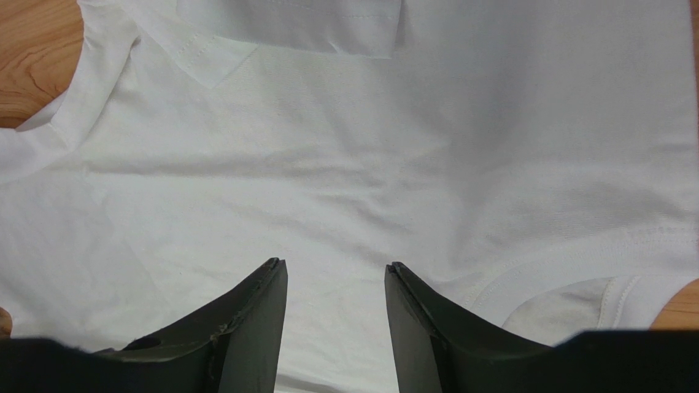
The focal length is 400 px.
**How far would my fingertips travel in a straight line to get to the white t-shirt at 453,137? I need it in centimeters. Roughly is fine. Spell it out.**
Eight centimetres

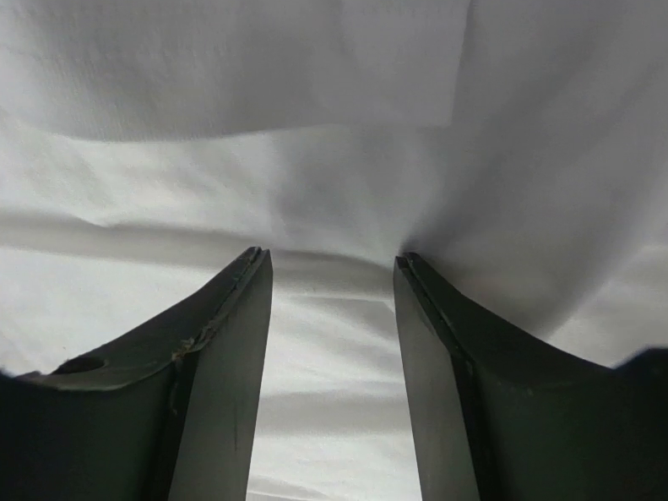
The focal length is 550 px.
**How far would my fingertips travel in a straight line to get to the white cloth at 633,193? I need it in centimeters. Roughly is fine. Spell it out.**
Eight centimetres

